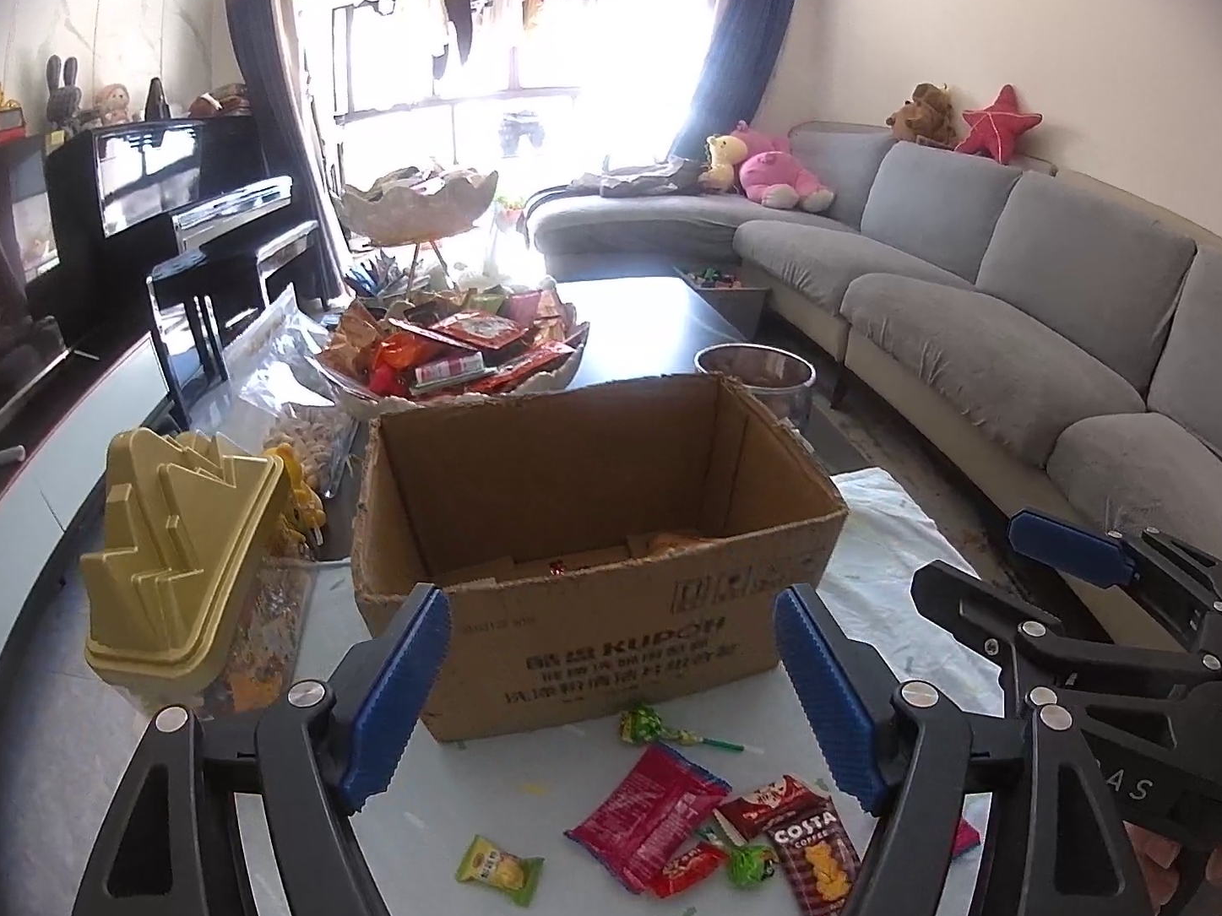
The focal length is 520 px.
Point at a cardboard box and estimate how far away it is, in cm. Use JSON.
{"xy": [522, 503], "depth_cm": 35.9}
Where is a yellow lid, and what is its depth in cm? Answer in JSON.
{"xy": [193, 506], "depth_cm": 24.3}
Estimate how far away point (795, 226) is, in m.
1.591
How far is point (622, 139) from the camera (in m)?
3.510
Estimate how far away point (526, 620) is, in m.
0.211
